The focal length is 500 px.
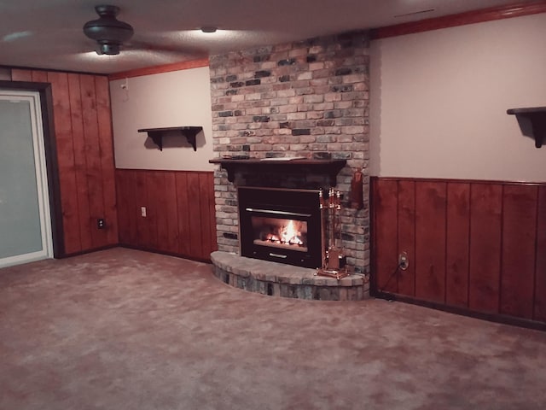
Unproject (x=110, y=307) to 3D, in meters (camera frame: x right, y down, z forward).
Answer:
(-1.33, 0.83, 4.04)

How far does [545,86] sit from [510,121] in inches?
11.4

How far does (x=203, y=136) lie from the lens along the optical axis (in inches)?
205

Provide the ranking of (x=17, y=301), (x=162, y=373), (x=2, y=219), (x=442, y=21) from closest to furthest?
(x=162, y=373) < (x=442, y=21) < (x=17, y=301) < (x=2, y=219)

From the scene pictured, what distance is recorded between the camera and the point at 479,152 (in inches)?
137

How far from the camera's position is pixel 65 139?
573cm

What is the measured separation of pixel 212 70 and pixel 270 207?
149 centimetres

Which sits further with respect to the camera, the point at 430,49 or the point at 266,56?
the point at 266,56

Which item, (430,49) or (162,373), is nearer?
(162,373)

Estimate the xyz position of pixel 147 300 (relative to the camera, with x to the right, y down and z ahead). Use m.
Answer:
(-1.06, 0.80, 4.19)

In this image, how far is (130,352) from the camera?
317 cm

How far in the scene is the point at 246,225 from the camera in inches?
187

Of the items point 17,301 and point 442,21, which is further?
point 17,301

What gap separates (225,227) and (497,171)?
2.58 metres

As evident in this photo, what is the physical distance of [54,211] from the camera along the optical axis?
573 centimetres

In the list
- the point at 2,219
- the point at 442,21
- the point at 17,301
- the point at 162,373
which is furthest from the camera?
the point at 2,219

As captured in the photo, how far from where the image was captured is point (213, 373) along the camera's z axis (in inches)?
112

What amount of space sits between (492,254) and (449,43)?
5.01 feet

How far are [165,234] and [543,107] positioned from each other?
4070 mm

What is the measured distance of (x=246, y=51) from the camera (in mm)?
4555

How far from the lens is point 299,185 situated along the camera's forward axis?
14.2 feet

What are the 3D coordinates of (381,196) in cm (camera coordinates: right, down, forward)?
(87, -7, 398)

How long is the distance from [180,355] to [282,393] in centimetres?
80
